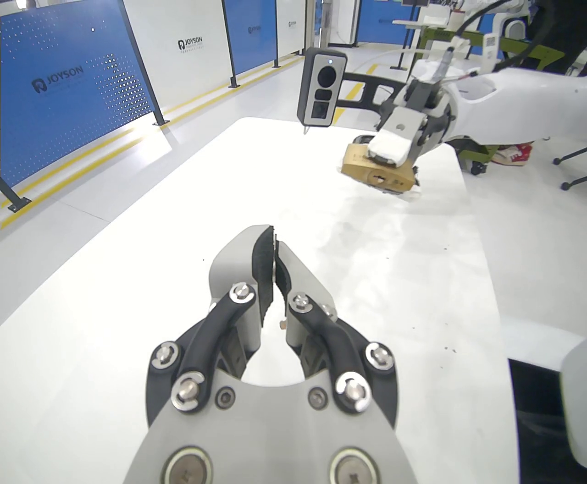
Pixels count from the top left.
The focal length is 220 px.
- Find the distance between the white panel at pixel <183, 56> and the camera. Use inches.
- Roughly 89 in from the viewpoint.
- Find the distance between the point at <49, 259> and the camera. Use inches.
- Roughly 44 in from the viewpoint.
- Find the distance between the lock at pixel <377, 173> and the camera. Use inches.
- Roughly 5 in from the viewpoint.
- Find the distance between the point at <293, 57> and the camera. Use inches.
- Roughly 173 in from the viewpoint.
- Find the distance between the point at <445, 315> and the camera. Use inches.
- Roughly 10 in from the viewpoint.
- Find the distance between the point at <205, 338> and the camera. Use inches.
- Roughly 3 in from the viewpoint.
